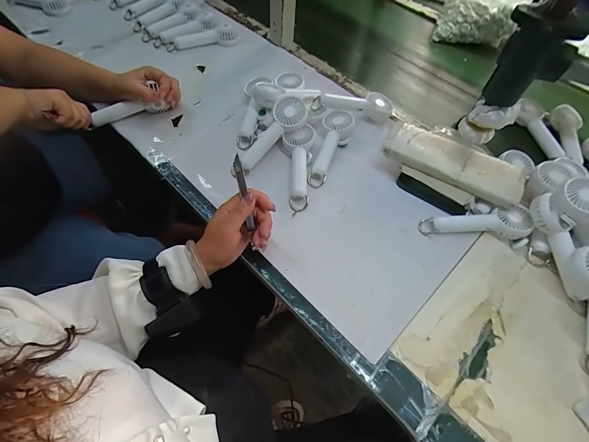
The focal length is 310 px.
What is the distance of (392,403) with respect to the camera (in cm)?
36.7

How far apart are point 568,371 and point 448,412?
165 mm

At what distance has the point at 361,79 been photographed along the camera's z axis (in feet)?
3.33

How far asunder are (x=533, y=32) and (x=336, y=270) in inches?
14.03

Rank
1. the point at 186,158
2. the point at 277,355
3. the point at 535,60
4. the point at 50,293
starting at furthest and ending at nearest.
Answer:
the point at 277,355 > the point at 186,158 > the point at 50,293 > the point at 535,60

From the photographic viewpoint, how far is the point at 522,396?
0.37m

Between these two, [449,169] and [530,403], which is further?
[449,169]

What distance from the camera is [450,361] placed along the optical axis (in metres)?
0.39

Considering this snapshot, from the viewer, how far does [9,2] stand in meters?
0.75

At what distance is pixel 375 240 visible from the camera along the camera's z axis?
0.48 m

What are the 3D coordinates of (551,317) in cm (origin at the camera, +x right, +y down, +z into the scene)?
(34.5, 12.9, 42.0)

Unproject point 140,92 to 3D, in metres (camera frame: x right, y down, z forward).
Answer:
(-0.263, -0.220, 0.535)

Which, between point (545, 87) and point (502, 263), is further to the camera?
point (545, 87)

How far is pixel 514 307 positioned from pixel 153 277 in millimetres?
480

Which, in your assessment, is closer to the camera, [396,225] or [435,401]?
[435,401]

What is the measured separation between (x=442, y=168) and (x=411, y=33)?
645 mm

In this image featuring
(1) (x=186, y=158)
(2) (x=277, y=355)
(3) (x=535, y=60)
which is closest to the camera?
(3) (x=535, y=60)

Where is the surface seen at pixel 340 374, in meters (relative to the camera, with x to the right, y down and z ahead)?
(0.148, 0.498, 1.018)

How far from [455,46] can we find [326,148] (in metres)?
0.56

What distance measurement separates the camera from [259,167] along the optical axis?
52.9 centimetres

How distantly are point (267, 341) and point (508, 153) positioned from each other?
885mm

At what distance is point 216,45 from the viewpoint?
0.71 meters

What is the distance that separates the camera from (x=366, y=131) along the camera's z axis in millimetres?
603
